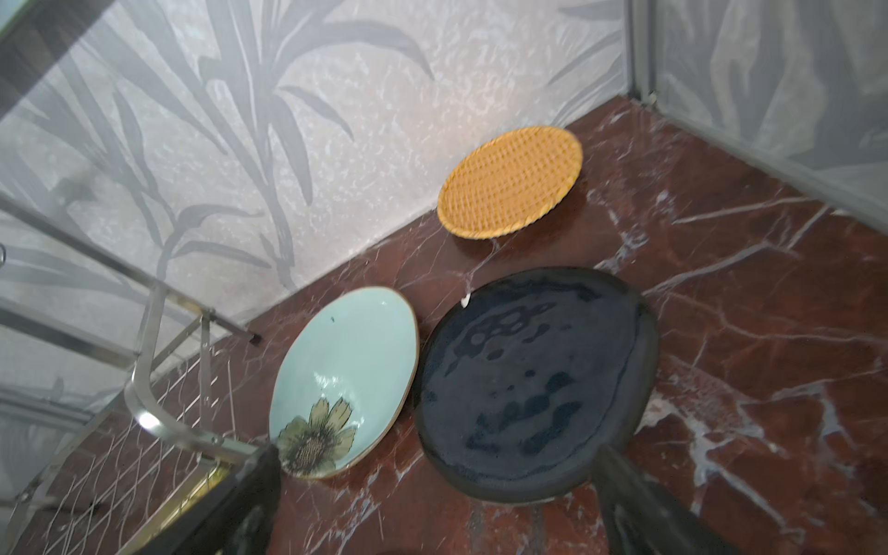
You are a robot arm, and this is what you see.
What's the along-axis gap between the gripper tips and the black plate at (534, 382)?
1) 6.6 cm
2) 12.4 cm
2) 12.4 cm
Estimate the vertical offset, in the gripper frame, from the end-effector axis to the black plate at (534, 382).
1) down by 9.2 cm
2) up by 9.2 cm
1) down by 9.2 cm
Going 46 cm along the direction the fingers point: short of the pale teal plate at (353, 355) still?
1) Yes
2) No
2) No
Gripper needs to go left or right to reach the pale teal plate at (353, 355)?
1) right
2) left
2) left
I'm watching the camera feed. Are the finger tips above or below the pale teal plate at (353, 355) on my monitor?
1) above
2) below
2) below
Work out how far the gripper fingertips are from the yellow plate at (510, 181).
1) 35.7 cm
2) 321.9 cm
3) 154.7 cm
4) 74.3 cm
1) 35.7 cm
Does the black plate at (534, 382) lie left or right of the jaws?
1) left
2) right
2) right
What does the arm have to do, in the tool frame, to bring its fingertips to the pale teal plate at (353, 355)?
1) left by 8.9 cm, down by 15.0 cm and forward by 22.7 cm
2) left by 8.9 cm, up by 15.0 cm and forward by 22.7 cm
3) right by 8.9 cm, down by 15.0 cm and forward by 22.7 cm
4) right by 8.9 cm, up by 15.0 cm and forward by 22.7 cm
1) left by 8.9 cm, down by 15.0 cm and forward by 22.7 cm
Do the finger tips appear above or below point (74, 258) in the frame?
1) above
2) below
2) below
